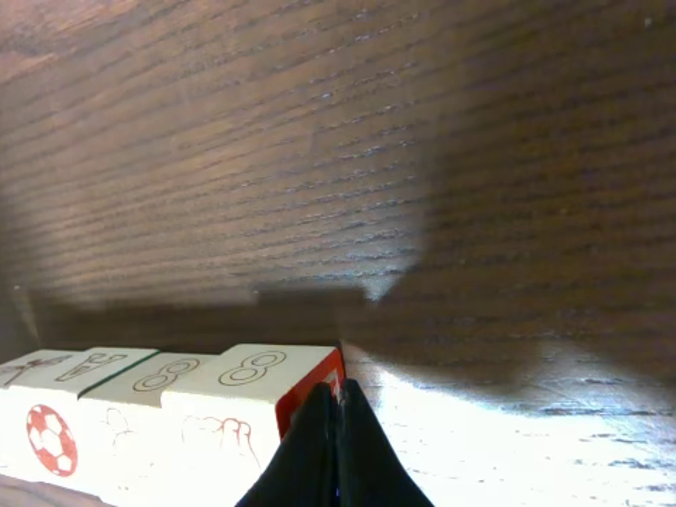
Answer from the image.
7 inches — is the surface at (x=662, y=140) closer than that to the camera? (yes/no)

yes

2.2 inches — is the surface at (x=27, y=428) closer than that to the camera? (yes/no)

no

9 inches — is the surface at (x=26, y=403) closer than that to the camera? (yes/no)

yes

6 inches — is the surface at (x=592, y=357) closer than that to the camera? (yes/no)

yes

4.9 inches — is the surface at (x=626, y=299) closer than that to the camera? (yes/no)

yes

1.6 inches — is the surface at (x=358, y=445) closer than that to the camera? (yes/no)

no

